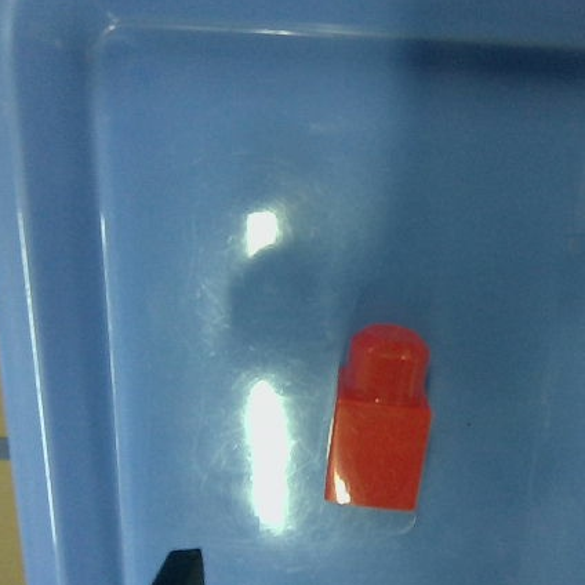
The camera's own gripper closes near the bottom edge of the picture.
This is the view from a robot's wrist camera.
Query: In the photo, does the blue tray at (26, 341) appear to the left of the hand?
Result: yes
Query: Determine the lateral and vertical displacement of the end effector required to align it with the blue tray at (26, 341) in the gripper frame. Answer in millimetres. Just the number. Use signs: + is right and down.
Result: (-113, -49)
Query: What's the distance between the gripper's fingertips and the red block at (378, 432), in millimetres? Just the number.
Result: 51
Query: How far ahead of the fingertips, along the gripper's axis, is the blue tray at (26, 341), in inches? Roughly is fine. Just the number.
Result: 2
